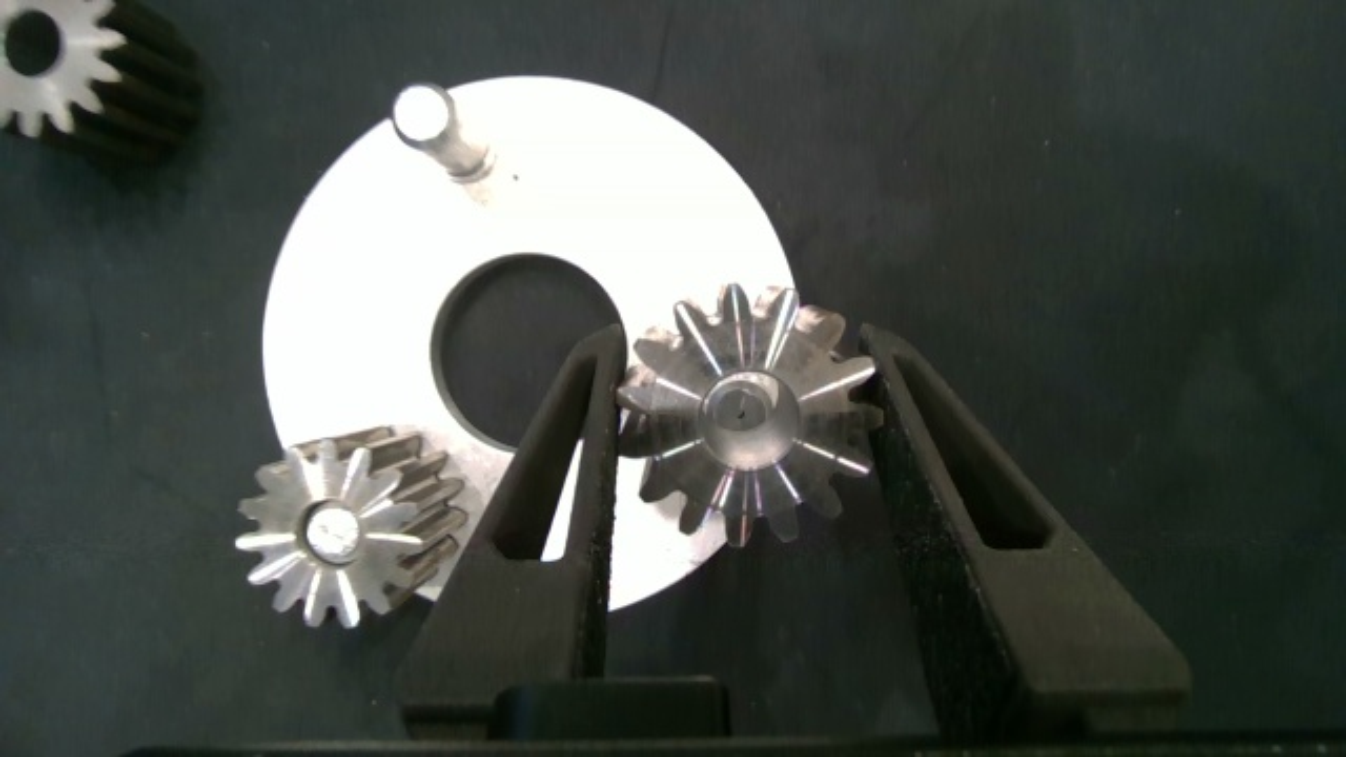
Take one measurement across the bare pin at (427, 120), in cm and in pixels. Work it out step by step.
Physical size ≈ 2.6 cm
Endpoints: (406, 87), (465, 179)
Size in the image = √((465 - 406)² + (179 - 87)²) = 109 px
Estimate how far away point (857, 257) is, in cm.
17.5
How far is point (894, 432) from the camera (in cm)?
9.9
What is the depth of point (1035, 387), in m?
0.174
